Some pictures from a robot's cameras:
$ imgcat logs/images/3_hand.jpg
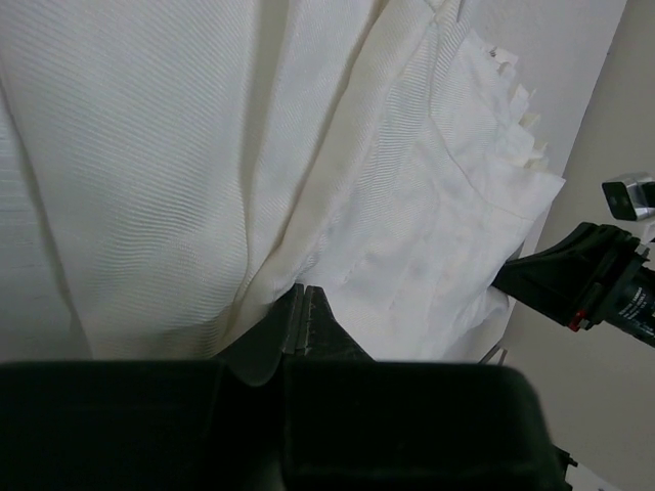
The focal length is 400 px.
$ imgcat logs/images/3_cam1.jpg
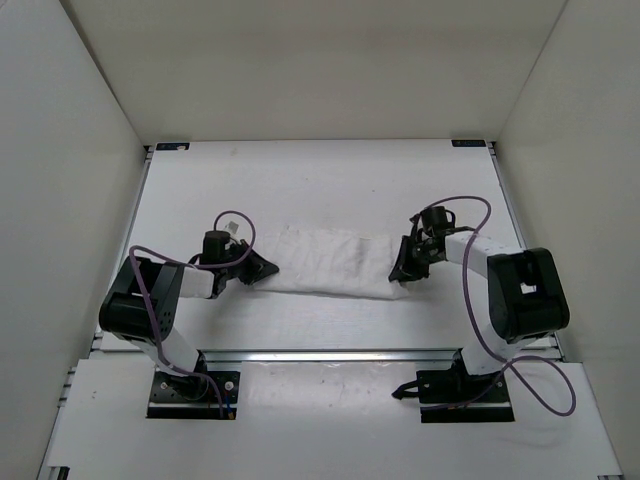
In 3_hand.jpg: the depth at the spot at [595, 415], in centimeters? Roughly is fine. 69 cm
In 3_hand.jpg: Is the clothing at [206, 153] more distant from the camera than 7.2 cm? Yes
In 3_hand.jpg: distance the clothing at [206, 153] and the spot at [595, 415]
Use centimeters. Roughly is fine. 84 cm
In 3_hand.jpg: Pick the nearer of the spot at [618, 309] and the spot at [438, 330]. The spot at [438, 330]
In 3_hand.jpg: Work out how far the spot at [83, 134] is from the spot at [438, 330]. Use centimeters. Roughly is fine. 26 cm
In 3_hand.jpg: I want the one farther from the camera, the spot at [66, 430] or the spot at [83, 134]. The spot at [83, 134]
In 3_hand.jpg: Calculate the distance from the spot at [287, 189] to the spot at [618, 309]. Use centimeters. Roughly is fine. 38 cm
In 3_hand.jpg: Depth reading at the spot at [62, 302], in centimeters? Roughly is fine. 8 cm
